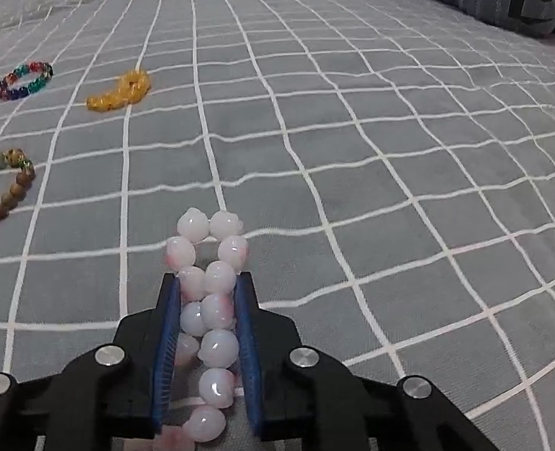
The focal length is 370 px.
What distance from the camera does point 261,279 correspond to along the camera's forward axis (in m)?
0.157

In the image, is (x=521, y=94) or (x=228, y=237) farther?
(x=521, y=94)

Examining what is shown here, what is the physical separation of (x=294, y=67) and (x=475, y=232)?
192 mm

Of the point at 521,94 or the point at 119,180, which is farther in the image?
the point at 521,94

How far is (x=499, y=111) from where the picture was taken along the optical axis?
25.7 centimetres

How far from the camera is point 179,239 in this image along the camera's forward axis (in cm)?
13.8

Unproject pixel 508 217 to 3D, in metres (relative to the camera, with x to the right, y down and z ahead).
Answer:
(0.134, -0.001, 0.184)

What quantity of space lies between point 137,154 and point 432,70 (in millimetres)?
262

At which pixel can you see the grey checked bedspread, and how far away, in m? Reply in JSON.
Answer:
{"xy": [380, 165], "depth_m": 0.208}

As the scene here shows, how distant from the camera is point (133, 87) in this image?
24.7 centimetres

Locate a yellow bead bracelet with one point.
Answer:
[119, 92]

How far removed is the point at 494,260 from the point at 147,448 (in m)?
0.169

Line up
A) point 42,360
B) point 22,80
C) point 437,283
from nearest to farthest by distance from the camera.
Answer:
1. point 42,360
2. point 437,283
3. point 22,80

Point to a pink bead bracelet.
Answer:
[208,285]

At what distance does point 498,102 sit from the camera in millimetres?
267

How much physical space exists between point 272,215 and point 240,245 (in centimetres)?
4.5

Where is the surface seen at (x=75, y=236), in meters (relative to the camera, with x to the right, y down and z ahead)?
(-0.095, 0.007, 0.157)

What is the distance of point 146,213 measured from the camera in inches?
6.78

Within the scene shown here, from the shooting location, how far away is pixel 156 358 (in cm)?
7.1

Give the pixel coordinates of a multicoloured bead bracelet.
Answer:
[25, 80]

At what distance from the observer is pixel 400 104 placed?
253 millimetres
